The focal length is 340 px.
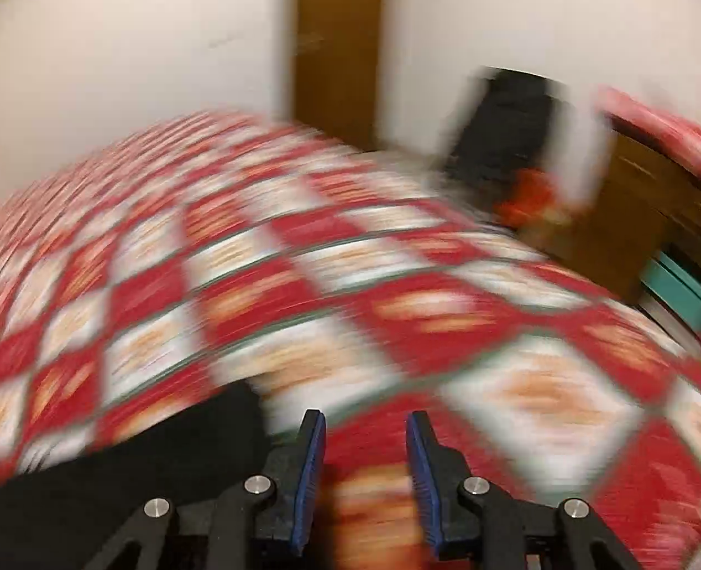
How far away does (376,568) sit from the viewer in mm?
88

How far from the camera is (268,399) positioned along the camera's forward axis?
6.60 inches

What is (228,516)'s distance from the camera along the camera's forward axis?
0.189 feet

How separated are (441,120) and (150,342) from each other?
2.44m

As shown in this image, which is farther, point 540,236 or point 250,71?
point 250,71

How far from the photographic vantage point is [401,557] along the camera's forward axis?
0.297 ft

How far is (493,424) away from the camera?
0.433 feet

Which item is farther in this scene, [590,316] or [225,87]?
[225,87]

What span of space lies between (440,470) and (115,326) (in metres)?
0.30

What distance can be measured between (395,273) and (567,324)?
5.20 inches

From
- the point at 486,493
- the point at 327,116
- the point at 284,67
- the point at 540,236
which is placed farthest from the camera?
the point at 327,116

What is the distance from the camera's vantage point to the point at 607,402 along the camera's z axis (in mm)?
128

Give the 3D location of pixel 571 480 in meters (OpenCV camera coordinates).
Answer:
(0.091, 0.077, 0.100)

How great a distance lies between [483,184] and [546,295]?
163.4 cm

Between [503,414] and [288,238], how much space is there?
0.864 ft

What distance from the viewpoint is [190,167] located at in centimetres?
58.7

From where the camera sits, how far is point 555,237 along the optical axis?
1.28 metres

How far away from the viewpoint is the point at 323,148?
67.4cm

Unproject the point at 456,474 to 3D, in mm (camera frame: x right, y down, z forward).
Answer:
(28, 49, 76)

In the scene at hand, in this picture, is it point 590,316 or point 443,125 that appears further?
point 443,125

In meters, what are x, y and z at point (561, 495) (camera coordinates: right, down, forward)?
(0.084, 0.080, 0.096)

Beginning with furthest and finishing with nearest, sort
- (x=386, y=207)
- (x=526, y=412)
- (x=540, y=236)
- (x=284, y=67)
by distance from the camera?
(x=284, y=67) > (x=540, y=236) > (x=386, y=207) > (x=526, y=412)

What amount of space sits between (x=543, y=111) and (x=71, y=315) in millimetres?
1928
